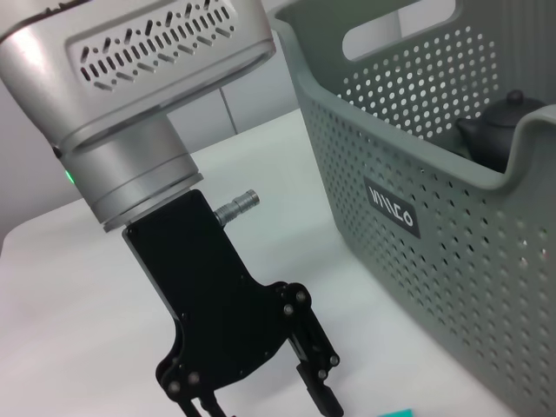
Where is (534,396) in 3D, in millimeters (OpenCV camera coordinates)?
(120, 88, 253)

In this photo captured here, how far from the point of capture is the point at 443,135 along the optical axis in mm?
497

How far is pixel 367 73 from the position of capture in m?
0.445

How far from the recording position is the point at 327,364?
0.964 feet

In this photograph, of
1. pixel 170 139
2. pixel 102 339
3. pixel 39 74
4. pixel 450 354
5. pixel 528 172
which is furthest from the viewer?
pixel 102 339

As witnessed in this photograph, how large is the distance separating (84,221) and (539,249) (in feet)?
1.802

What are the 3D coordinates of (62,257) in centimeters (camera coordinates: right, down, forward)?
(-24.1, 5.0, 57.8)

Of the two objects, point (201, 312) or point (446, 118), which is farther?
point (446, 118)

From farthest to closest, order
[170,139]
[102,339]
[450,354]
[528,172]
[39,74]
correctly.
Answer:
[102,339]
[450,354]
[170,139]
[39,74]
[528,172]

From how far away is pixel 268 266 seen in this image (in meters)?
0.457

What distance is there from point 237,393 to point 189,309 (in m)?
0.122

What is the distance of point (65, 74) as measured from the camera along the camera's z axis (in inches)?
8.39

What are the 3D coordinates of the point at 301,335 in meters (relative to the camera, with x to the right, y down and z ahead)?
(0.010, 0.067, 0.285)

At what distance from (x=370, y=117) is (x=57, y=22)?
0.494ft

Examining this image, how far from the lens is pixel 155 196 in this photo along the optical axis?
0.815 ft

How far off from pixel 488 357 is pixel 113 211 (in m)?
0.203

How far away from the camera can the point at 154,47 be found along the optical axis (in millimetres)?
223

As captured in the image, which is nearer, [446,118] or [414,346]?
[414,346]

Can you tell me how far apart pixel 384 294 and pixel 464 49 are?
235 mm

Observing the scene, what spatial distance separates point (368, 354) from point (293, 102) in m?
0.479

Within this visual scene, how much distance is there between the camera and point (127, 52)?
8.65 inches

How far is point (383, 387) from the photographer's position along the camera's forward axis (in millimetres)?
325

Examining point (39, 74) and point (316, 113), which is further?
point (316, 113)
